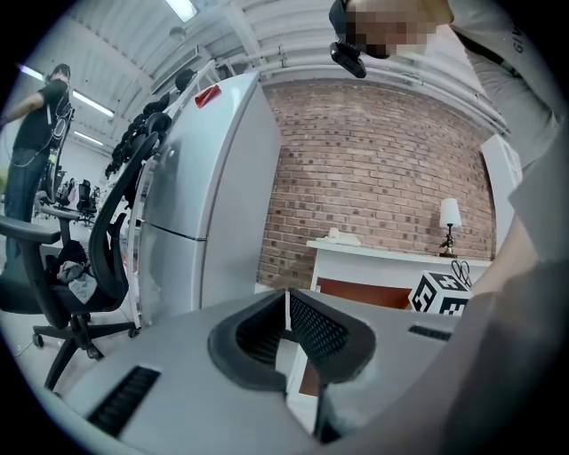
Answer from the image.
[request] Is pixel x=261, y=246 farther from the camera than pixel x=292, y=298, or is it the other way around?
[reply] pixel x=261, y=246
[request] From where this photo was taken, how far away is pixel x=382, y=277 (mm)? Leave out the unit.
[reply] 282
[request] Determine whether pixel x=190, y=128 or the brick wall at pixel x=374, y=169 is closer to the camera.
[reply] pixel x=190, y=128
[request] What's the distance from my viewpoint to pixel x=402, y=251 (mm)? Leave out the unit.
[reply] 702
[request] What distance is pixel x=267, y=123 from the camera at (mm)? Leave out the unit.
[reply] 664
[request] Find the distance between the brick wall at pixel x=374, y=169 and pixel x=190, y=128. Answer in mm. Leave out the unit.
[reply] 1118
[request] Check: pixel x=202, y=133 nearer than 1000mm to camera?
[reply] yes
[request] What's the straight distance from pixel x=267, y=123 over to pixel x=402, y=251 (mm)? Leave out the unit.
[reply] 1151
